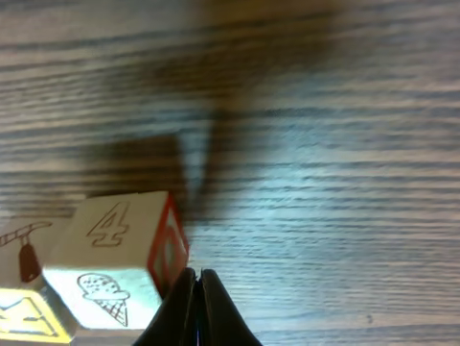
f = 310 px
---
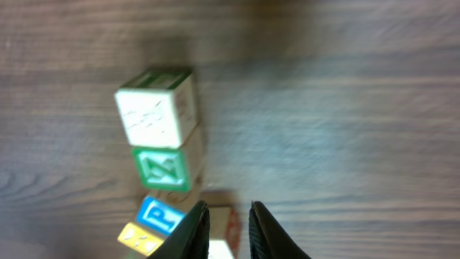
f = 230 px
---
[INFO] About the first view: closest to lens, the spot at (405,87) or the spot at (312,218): The spot at (405,87)
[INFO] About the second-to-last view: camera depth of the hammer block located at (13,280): 8.5 cm
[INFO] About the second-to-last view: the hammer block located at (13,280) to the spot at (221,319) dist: 6.6 cm
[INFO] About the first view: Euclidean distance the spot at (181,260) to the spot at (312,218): 4.4 cm
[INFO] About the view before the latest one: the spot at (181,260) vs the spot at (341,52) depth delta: 2.8 cm
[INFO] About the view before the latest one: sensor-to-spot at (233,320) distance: 6.3 cm
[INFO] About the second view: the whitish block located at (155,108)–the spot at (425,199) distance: 16.6 cm
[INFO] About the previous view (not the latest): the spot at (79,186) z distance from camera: 9.7 cm
